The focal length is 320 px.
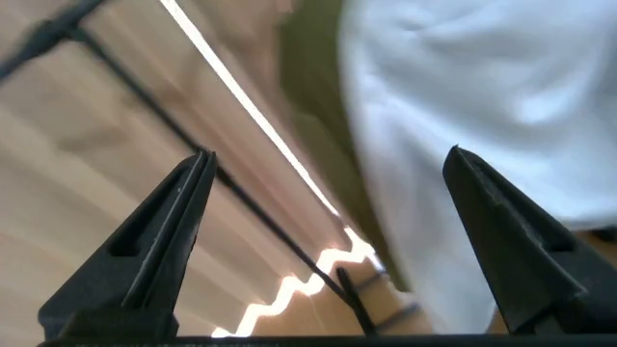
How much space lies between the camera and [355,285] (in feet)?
4.13

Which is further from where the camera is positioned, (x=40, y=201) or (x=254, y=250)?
(x=254, y=250)

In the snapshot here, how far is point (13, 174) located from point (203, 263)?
54.4 cm

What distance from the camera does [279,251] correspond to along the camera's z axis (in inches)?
45.01

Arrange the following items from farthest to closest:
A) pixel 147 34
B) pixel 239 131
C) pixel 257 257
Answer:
1. pixel 257 257
2. pixel 239 131
3. pixel 147 34

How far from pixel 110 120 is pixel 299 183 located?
554 mm

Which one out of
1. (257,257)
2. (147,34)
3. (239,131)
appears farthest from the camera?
(257,257)

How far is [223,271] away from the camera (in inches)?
41.99

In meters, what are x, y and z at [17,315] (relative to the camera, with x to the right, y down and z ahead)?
(-0.757, 0.379, 0.821)

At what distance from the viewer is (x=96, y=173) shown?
711mm

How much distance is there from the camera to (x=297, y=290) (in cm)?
134.8

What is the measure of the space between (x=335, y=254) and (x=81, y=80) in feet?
3.52

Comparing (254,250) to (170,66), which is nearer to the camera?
(170,66)

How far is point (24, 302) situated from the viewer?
80.7 cm

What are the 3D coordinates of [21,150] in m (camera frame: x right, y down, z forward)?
(-0.567, -0.044, 0.622)

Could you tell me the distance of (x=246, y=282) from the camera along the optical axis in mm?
1153

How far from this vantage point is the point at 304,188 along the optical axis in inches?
40.97

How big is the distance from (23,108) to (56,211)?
0.25 meters

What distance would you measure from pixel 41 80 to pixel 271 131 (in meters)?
0.50

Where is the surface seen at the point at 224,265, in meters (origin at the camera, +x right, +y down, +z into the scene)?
(-0.271, 0.313, 1.054)

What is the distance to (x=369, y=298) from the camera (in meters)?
1.20

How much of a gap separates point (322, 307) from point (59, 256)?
2.947ft
